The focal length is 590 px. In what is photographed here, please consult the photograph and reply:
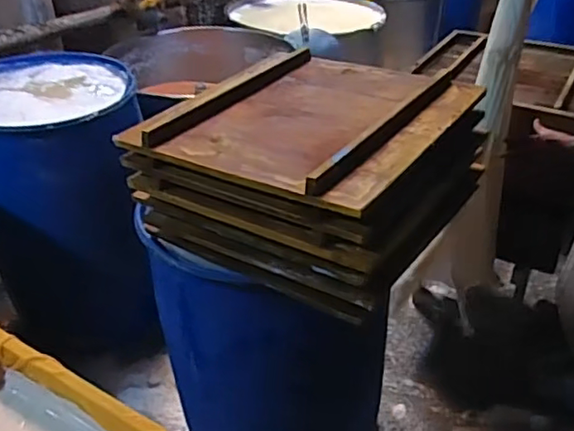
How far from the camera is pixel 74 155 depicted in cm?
184.9

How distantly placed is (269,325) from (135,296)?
1037mm

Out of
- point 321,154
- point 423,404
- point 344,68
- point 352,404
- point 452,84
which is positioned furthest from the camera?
point 423,404

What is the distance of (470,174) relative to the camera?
3.993ft

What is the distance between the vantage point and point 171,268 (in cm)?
117.8

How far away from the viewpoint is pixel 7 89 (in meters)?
1.896

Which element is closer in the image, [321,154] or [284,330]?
[321,154]

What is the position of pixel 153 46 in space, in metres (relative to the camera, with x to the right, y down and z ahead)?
(-0.594, -0.755, 2.703)

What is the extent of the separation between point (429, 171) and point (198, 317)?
58.8cm

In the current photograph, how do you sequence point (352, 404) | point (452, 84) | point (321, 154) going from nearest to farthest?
point (321, 154) → point (452, 84) → point (352, 404)

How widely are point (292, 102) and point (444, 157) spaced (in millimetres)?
310

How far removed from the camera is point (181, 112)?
1.156 metres

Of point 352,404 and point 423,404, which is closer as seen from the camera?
point 352,404

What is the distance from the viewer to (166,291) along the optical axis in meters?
1.227

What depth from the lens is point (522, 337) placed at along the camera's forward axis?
7.339 feet

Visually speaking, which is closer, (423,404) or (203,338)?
(203,338)

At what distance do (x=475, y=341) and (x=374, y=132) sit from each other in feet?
5.013

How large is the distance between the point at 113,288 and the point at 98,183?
43.5cm

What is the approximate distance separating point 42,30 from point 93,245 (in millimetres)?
992

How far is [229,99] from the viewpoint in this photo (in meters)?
1.182

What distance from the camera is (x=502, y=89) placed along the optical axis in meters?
1.429

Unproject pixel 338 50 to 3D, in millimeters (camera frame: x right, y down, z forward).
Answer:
(229, -722, 2586)

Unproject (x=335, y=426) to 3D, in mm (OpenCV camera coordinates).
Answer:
(134, 572, 1563)
